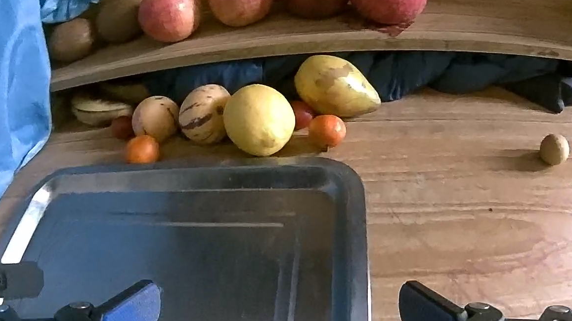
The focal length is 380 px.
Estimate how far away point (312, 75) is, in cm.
28.6
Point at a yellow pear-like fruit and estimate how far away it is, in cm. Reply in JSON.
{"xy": [337, 87], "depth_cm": 28.2}
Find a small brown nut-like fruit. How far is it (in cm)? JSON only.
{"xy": [554, 149], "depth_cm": 23.3}
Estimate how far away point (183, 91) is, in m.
0.34
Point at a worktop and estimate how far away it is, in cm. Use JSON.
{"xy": [498, 211], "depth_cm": 23.0}
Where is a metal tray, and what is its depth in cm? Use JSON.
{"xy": [196, 250], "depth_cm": 25.6}
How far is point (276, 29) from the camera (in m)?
0.31
